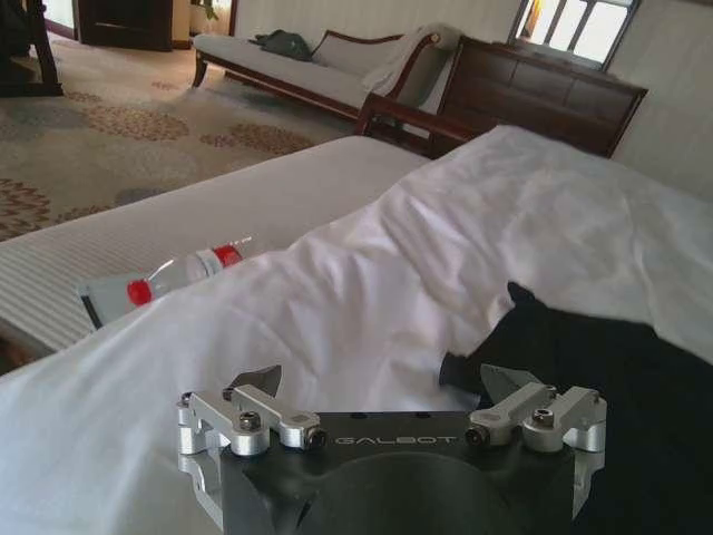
Prompt: Estimate the real-world distance between the point @ (601, 369) and the point at (108, 66).
Response: ~12.5 ft

Prompt: what depth is the point at (108, 66) at
Response: Roughly 10.5 ft.

Prompt: How far back from the lens is the point at (160, 89)?
Response: Roughly 10.0 ft.

Prompt: whats closer to the camera the point @ (601, 369) or the point at (183, 129)
Response: It's the point @ (601, 369).

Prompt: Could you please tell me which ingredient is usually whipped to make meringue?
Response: Egg whites, with sugar

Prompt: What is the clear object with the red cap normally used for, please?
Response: Holding drinks

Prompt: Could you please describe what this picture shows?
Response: A robot gripper is held over a bed with white bedding and some black fabric, with a clear plastic bottle lying nearby and a chaise-style couch further back on a patterned carpet.

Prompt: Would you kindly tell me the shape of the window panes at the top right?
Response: The window panes are roughly rectangular.

